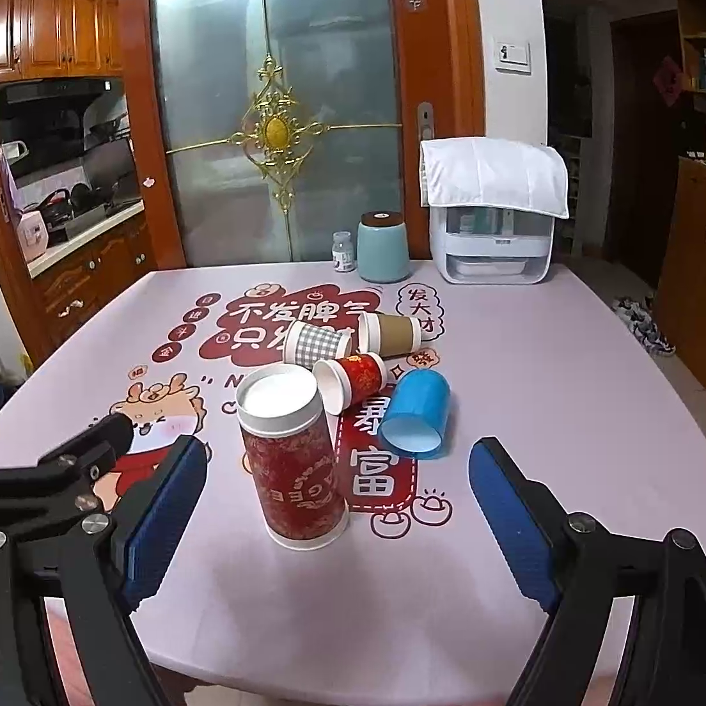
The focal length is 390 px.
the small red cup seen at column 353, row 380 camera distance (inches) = 19.1
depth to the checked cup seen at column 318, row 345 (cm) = 55.8
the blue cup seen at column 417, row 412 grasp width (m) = 0.072
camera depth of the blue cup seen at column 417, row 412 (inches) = 16.3
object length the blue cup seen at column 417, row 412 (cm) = 10.6
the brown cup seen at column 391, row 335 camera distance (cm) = 57.6
